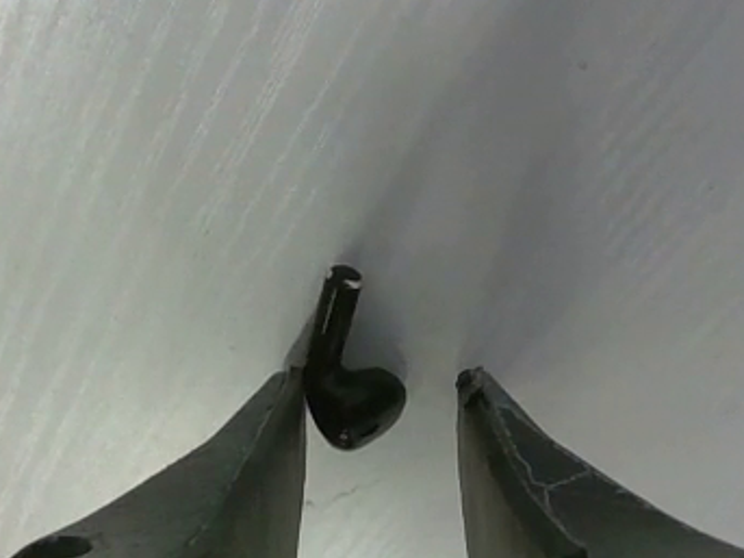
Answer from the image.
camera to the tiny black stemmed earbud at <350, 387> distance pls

15 centimeters

